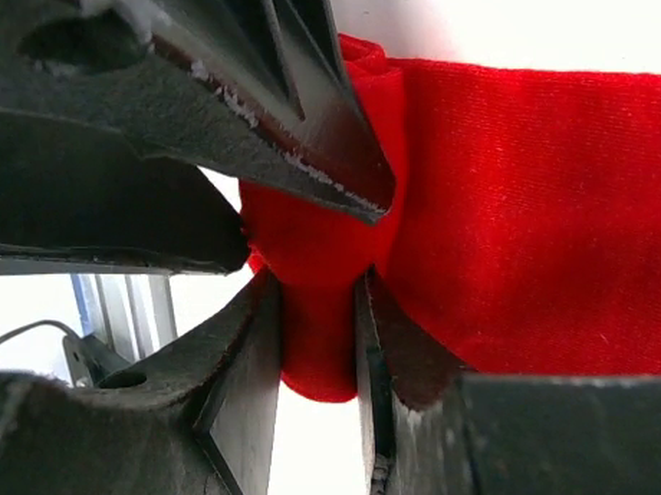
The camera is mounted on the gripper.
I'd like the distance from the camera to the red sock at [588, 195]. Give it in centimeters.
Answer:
11.1 cm
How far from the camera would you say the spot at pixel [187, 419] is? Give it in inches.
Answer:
2.5 in
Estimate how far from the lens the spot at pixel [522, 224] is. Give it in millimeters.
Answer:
118 mm
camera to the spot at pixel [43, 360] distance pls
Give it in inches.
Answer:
14.7 in
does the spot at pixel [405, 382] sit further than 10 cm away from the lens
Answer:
nope
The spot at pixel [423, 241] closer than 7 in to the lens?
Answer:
yep
